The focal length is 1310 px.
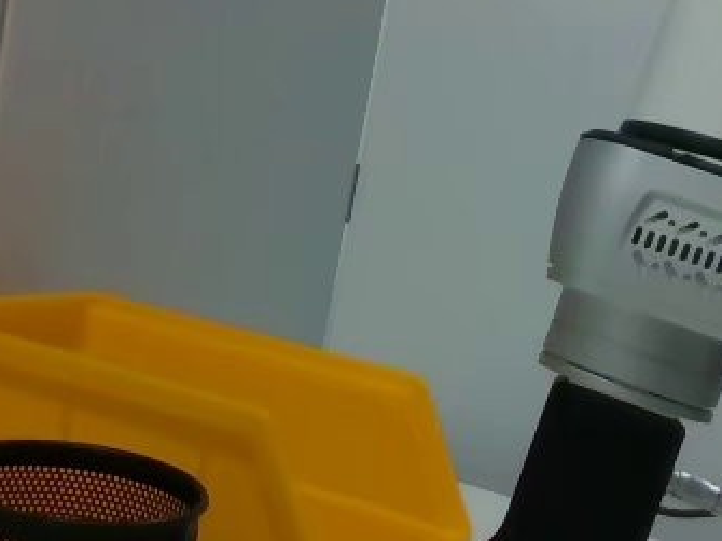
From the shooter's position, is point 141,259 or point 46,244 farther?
point 141,259

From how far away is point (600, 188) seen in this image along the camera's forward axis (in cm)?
38.0

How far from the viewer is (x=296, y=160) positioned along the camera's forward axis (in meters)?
0.882

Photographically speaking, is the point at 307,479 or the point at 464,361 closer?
the point at 307,479

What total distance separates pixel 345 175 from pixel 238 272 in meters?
0.154

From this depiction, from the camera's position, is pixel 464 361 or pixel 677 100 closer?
pixel 677 100

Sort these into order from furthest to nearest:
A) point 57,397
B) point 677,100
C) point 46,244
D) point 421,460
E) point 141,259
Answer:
point 141,259
point 46,244
point 421,460
point 57,397
point 677,100

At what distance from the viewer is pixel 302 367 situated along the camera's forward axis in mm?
595

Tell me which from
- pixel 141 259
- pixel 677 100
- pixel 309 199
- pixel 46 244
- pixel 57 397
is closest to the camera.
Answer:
pixel 677 100

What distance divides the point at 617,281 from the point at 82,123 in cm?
36.2

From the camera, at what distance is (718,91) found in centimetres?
38.6

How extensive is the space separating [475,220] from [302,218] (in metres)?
0.131

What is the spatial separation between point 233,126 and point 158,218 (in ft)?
0.292

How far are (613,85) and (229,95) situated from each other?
0.964ft

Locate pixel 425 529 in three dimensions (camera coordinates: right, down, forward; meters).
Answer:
(0.028, 0.112, 0.566)

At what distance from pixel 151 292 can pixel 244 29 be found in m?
0.168

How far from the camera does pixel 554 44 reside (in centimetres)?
93.3

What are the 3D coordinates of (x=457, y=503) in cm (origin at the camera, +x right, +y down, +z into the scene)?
(4.2, 10.1, 56.9)

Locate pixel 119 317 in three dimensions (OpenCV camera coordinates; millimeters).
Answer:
(-118, 23, 638)

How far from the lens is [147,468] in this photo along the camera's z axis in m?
0.426

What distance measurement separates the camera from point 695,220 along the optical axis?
1.215ft

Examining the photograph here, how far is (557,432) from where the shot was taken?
39.6 cm

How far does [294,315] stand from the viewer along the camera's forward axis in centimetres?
93.0
